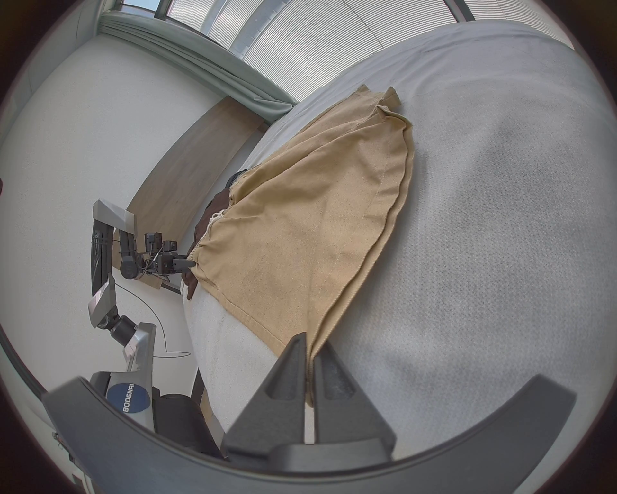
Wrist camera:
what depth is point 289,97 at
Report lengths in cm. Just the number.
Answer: 98.0
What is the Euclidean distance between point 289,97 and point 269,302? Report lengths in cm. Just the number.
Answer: 143.9
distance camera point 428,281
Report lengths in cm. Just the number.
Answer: 7.3
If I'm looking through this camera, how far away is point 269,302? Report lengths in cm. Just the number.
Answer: 15.8
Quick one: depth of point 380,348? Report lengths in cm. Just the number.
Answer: 7.5
